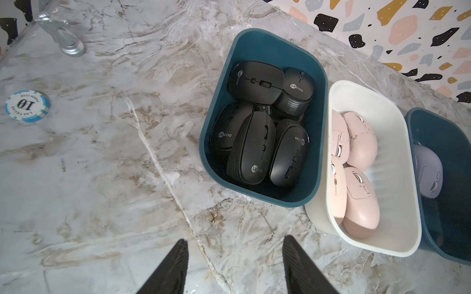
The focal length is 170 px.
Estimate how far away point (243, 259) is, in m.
0.230
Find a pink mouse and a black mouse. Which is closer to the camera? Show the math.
Pink mouse: at (362, 213), depth ≈ 25.8 cm
Black mouse: at (249, 160), depth ≈ 19.6 cm
Depths: 19.6 < 25.8
Closer: black mouse
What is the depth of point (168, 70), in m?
0.280
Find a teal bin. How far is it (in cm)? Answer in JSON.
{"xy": [257, 45], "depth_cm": 27.6}
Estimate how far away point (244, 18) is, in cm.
35.7
